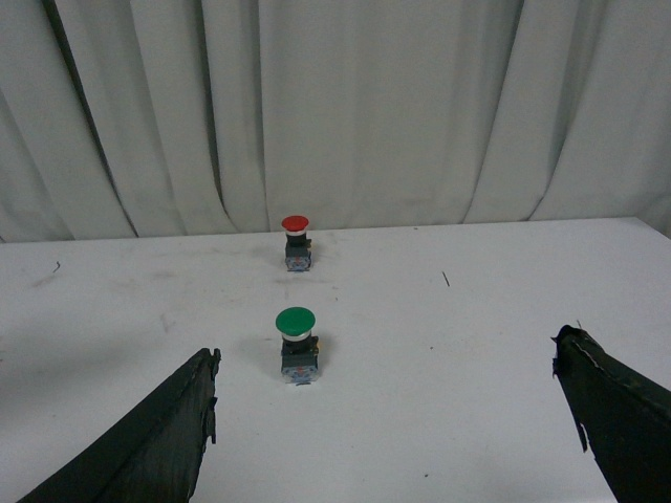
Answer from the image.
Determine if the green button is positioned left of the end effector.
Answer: Yes.
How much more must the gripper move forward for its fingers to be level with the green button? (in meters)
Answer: The green button: 0.253 metres.
